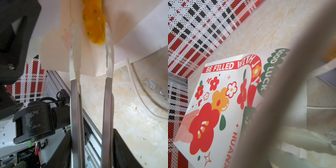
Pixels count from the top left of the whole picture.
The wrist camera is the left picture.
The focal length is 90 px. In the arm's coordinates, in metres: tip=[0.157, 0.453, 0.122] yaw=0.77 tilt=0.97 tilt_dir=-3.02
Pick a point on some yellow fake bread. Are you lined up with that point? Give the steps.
Yellow fake bread: pixel (94, 24)
Spot straight below the gripper: (136, 114)
Error right in the image ≈ -0.055 m
Error up in the image ≈ 0.160 m
Image right, in the arm's axes = (cos(yaw), sin(yaw)) = (cos(0.77), sin(0.77)) = (0.718, 0.696)
Image up, in the arm's axes = (-sin(yaw), cos(yaw)) = (-0.696, 0.718)
Move = error right · image right + error up · image up = -0.055 · (0.718, 0.696) + 0.160 · (-0.696, 0.718) = (-0.151, 0.077) m
Target = tip + move = (0.157, 0.453) + (-0.151, 0.077) = (0.006, 0.530) m
Distance to move = √((-0.151)² + 0.077²) = 0.169 m
Lined up (within 0.02 m)? 0.169 ≥ 0.02, so no
